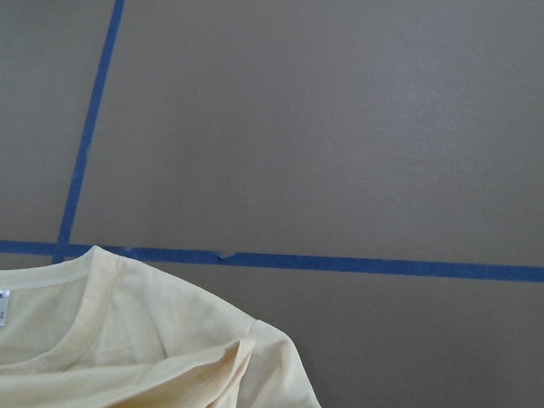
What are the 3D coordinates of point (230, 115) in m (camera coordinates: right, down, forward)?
(-0.034, -0.072, 0.339)

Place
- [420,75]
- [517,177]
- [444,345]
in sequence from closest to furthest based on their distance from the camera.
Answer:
[444,345]
[517,177]
[420,75]

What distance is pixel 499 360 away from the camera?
0.253m

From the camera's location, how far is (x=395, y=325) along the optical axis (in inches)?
10.57

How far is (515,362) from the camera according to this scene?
0.823ft

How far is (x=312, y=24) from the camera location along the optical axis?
356 millimetres

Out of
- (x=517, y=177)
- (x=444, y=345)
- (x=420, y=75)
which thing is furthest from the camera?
(x=420, y=75)

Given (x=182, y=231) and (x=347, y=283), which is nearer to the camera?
(x=347, y=283)

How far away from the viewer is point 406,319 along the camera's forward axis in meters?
0.269

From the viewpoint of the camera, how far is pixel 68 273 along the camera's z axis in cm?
31.4

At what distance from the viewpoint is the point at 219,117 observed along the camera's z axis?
0.340m

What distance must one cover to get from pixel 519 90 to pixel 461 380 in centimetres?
21.3

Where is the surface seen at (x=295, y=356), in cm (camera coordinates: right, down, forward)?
(1.5, 9.7, 26.4)

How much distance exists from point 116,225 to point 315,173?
158 millimetres

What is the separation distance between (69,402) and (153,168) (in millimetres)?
174

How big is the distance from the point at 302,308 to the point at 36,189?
239 mm

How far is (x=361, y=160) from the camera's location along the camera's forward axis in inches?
12.15

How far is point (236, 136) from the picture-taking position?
0.331 metres

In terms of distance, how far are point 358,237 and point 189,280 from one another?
12.5cm

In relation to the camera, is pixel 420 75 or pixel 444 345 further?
pixel 420 75

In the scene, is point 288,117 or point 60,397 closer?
point 60,397

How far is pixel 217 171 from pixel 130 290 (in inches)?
4.28

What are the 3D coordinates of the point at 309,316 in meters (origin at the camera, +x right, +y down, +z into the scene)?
(0.025, 0.075, 0.279)
